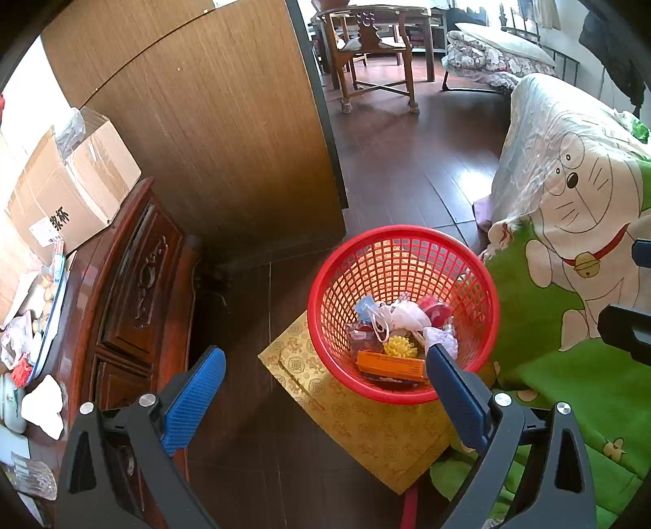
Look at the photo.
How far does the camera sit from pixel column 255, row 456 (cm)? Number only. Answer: 48.8
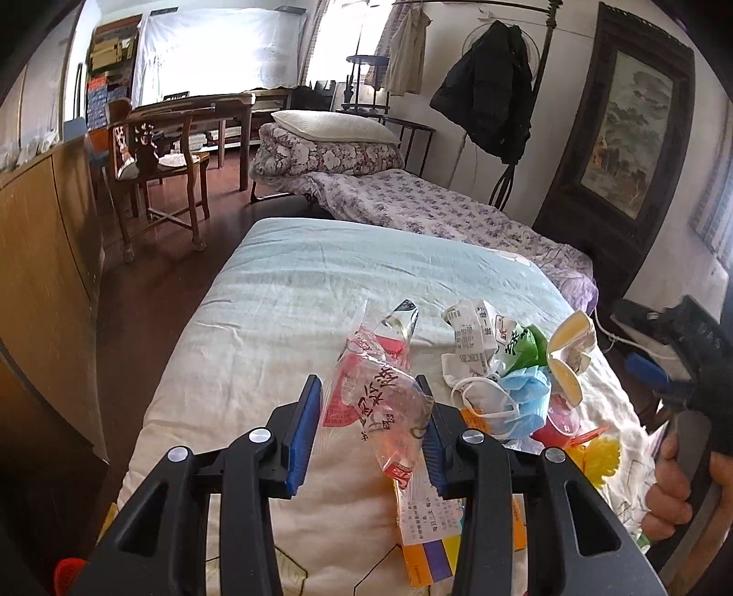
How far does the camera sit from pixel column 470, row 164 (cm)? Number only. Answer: 144.1
